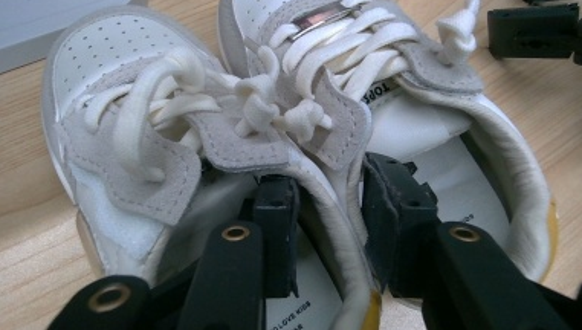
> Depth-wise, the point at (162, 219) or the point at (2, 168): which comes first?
point at (162, 219)
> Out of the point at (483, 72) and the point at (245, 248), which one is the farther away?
point at (483, 72)
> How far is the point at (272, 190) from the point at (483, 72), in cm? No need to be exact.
16
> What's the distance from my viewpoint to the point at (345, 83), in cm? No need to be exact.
10
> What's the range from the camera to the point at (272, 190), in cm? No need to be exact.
8
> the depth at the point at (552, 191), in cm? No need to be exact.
16
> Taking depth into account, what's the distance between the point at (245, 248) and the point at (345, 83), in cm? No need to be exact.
6
